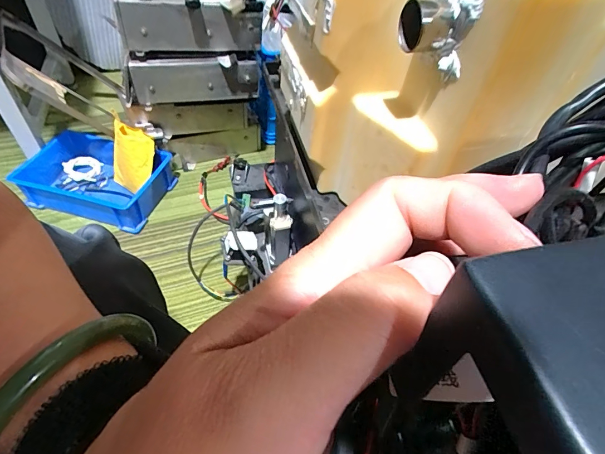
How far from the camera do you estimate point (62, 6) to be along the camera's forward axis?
44.03 inches

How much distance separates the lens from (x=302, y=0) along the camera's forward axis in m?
0.289

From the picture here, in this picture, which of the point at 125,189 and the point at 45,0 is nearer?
the point at 125,189

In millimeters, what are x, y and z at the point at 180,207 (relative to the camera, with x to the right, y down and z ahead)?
(-293, -46, 876)

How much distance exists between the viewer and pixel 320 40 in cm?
27.2

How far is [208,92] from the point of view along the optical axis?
2.596 ft

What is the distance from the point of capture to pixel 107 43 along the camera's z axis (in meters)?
1.224

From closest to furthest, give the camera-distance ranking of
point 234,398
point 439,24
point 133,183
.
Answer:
point 234,398
point 439,24
point 133,183

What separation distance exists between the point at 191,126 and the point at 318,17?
0.687 m

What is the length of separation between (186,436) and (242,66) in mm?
801

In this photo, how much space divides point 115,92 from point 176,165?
1.449 feet

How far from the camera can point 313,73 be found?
1.056ft

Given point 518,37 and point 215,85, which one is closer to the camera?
point 518,37

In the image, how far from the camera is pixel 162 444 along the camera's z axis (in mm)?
66

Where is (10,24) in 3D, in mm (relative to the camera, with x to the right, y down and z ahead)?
(-746, -518, 936)

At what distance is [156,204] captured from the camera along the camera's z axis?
0.889m

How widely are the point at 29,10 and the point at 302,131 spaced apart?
3.874 ft

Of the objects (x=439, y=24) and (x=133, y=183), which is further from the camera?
(x=133, y=183)

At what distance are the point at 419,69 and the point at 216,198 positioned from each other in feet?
2.314

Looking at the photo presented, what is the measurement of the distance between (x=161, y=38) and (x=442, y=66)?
62.5 centimetres

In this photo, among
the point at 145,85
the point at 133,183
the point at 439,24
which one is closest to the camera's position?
the point at 439,24

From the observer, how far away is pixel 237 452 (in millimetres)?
61

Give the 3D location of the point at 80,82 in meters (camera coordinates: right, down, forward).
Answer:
(-0.715, -0.465, 1.179)
